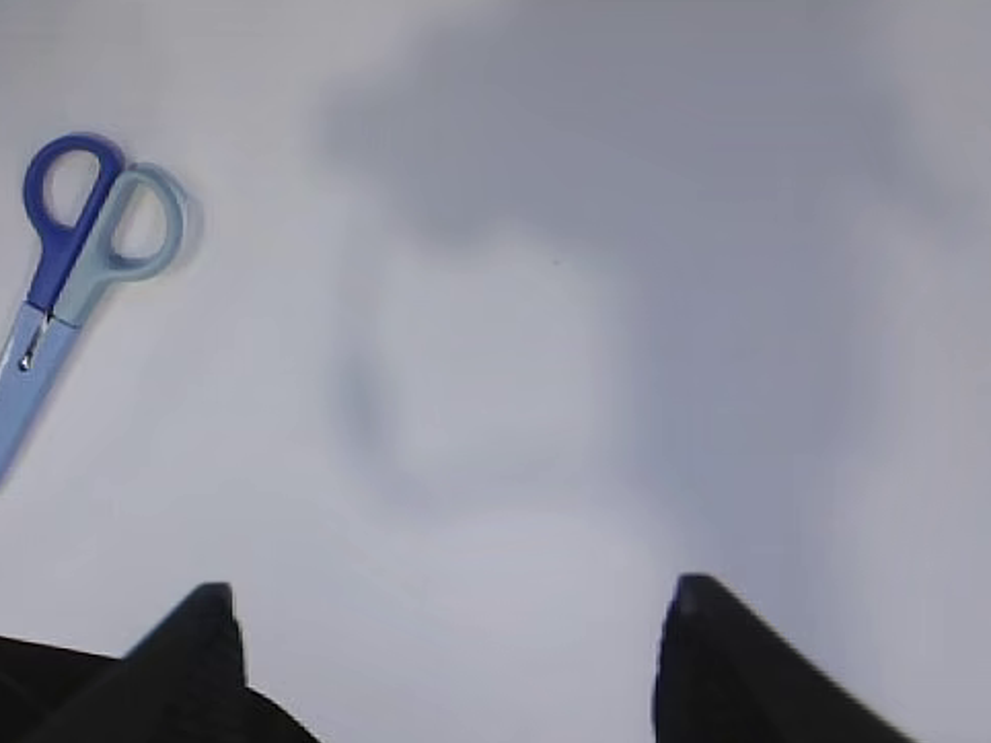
Prompt: lateral offset of the blue scissors at [62, 309] from the gripper fingers? [millimeters] Count left as positive.
Response: 115

Prompt: If we only count the gripper's forward direction, how far is the blue scissors at [62, 309] from the fingertips? [millimeters]
Response: 201

